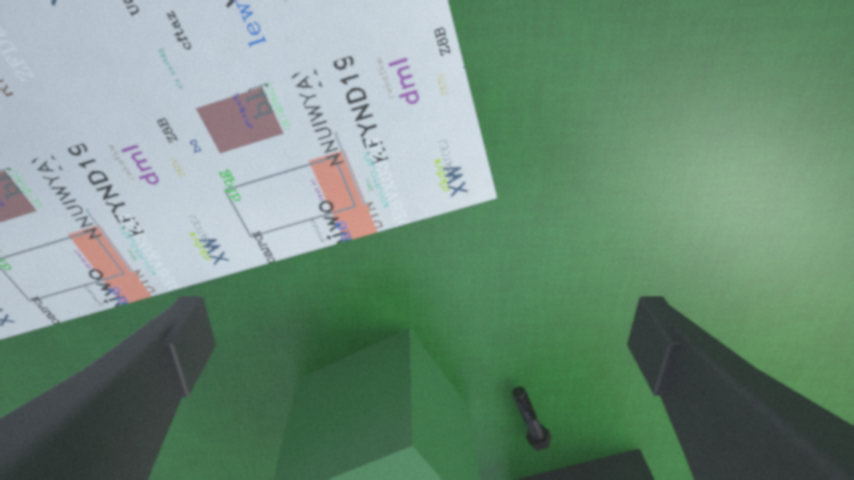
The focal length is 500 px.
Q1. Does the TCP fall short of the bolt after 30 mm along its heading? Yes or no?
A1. yes

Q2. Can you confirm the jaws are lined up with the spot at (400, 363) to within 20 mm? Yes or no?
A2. no

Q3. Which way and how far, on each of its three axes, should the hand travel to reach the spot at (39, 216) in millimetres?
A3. Shift 123 mm left, 10 mm up and 42 mm forward.

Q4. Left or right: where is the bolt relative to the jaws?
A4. From what I can see, right.

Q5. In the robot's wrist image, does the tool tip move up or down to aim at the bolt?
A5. Down, in the camera frame.

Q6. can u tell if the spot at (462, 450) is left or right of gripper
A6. Hmm, right.

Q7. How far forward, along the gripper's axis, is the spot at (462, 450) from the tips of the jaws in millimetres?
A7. About 19 mm.

